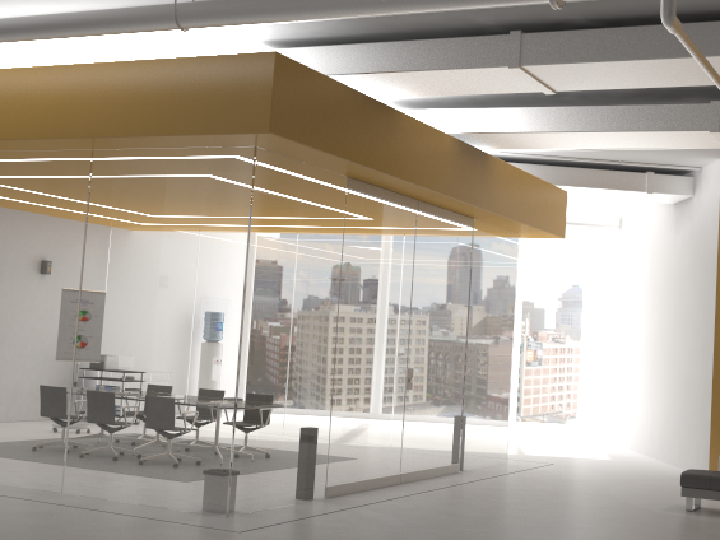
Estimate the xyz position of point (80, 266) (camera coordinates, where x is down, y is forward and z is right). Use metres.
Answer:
(-0.03, 11.00, -2.67)

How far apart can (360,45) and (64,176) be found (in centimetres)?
317

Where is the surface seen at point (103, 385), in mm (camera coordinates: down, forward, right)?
(1076, 10741, -2387)

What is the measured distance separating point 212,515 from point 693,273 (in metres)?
9.36

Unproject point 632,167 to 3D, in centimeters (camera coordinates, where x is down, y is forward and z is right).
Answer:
(-157, 1705, 417)

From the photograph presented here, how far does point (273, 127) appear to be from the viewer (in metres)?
9.52

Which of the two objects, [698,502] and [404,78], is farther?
[698,502]

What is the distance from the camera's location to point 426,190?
12.3 metres

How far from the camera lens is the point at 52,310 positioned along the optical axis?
11114mm

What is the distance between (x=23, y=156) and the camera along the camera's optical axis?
1147 cm

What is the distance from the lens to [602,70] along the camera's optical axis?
32.2ft

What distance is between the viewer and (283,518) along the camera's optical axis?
10.1 m

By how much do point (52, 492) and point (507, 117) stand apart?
6.20 meters

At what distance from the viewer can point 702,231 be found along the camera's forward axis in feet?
53.7

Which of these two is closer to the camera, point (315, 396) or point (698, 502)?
point (315, 396)

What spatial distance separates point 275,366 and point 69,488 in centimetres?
227

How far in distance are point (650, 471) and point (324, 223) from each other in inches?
288

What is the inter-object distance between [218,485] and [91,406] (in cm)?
160

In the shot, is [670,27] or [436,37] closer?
[670,27]

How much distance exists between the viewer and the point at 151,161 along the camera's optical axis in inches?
422

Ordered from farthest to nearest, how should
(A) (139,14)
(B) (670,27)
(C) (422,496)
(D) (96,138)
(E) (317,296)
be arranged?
1. (C) (422,496)
2. (E) (317,296)
3. (D) (96,138)
4. (A) (139,14)
5. (B) (670,27)

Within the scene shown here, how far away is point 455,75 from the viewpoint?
10.4 metres

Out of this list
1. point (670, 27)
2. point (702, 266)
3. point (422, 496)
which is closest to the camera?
point (670, 27)
